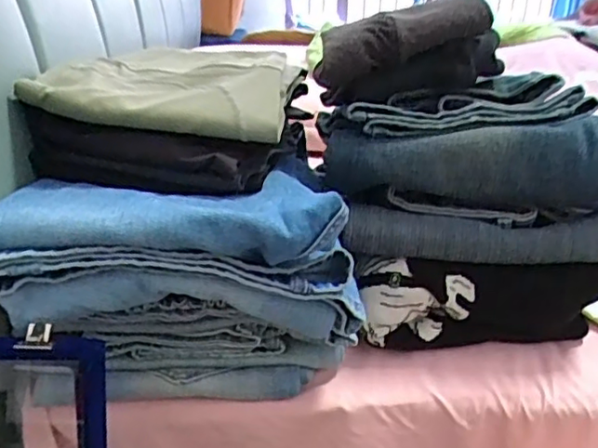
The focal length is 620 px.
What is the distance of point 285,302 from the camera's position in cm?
44.7

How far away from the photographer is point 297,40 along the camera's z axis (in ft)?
5.163

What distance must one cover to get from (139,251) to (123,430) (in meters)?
0.182

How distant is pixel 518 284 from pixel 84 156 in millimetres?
382

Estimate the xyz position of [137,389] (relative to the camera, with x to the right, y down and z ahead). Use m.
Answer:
(-0.130, 0.133, 0.505)

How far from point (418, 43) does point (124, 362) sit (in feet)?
1.169

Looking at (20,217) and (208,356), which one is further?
(208,356)

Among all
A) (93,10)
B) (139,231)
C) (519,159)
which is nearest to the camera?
(139,231)

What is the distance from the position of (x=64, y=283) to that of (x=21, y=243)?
3.9 cm

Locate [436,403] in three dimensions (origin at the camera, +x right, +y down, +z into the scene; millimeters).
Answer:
(117, 153, 525)

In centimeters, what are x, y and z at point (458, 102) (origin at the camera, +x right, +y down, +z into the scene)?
(14.0, -10.6, 54.3)

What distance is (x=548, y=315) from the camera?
54.7 cm

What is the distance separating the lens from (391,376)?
0.543 metres

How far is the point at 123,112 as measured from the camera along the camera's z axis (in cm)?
48.7

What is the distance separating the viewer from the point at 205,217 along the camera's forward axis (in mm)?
408

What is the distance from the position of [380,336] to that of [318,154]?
21.25 inches

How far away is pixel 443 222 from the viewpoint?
0.539 meters

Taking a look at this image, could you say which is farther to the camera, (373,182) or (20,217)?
(373,182)

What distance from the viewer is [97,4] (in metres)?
0.859

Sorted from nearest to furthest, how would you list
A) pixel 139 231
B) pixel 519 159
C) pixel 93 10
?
pixel 139 231
pixel 519 159
pixel 93 10

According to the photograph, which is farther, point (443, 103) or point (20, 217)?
point (443, 103)

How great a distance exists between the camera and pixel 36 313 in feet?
1.429

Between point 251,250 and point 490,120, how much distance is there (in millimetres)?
239
